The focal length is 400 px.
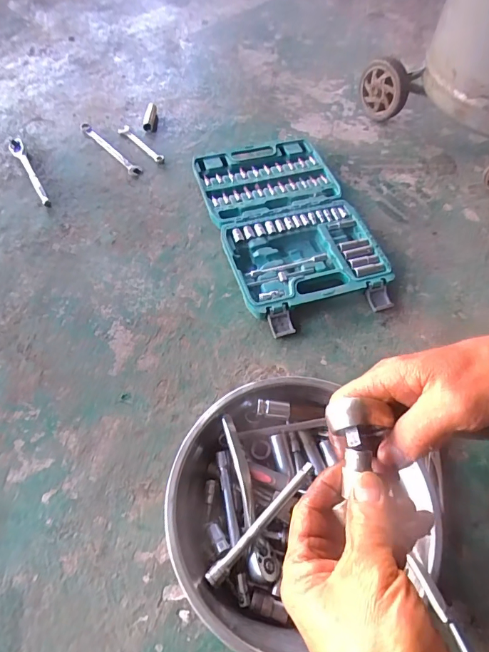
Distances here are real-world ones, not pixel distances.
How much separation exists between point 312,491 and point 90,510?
0.34 m

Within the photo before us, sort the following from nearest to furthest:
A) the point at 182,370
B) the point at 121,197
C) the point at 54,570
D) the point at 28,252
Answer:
1. the point at 54,570
2. the point at 182,370
3. the point at 28,252
4. the point at 121,197

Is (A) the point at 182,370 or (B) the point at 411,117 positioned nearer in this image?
(A) the point at 182,370

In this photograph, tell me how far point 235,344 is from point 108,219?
335mm

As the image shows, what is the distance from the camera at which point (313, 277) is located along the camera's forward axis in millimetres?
637

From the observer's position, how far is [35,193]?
72.0 centimetres

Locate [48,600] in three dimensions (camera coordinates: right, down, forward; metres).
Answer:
(-0.209, 0.292, 0.420)

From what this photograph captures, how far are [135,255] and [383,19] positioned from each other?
1063mm

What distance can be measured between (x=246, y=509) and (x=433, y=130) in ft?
3.00

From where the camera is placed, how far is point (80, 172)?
0.76m

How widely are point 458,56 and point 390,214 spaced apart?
0.34 metres

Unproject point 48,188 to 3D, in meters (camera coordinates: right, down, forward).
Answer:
(-0.364, -0.255, 0.737)

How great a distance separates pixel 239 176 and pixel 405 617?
27.88 inches

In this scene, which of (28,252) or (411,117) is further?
(411,117)

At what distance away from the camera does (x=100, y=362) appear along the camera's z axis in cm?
56.6

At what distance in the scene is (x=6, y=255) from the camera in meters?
0.66

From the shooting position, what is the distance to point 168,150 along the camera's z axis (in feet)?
2.63

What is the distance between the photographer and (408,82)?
2.782ft

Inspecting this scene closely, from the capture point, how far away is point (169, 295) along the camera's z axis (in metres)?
0.63

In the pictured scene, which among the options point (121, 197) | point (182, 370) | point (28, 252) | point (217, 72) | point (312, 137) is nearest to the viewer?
point (182, 370)

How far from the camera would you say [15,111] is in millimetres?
841

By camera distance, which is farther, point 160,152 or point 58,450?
point 160,152

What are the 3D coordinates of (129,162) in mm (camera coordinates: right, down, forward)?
(-226, -321, 783)
